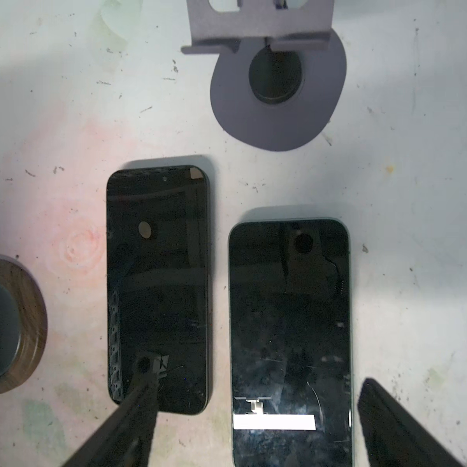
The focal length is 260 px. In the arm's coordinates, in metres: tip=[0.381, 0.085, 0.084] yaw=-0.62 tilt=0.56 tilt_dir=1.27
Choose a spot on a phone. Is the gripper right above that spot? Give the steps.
Phone: at (157, 200)
Spot straight below the gripper: (272, 339)
Offset right in the image ≈ -0.074 m
Offset up in the image ≈ 0.080 m
Image right, in the arm's axes = (cos(yaw), sin(yaw)) = (cos(-0.62), sin(-0.62)) = (0.814, -0.581)
Image up, in the arm's axes = (-sin(yaw), cos(yaw)) = (0.581, 0.814)
Move = offset right × image right + offset up × image up = -0.074 × (0.814, -0.581) + 0.080 × (0.581, 0.814) = (-0.014, 0.108) m
Goal = tip + move = (0.381, 0.085) + (-0.014, 0.108) = (0.367, 0.193) m
Distance to move = √((-0.014)² + 0.108²) = 0.109 m
Lined up (within 0.02 m)? 0.109 ≥ 0.02, so no
